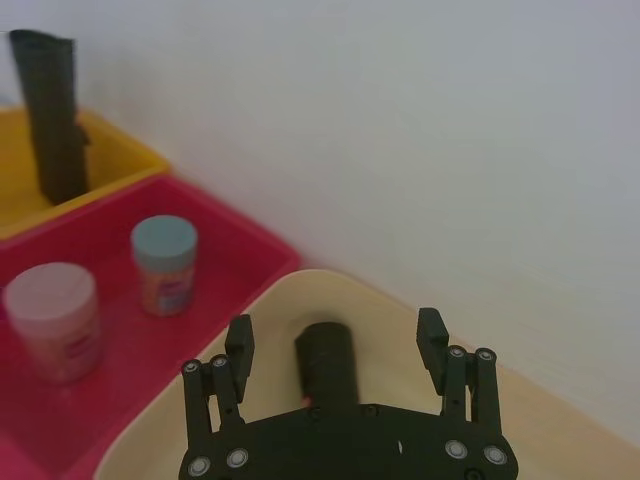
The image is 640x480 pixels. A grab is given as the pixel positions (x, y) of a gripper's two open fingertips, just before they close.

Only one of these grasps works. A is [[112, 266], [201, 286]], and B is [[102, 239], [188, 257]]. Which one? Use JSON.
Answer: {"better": "A", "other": "finger_hits_object"}

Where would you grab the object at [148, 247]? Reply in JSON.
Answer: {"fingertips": [[119, 263], [208, 259]]}

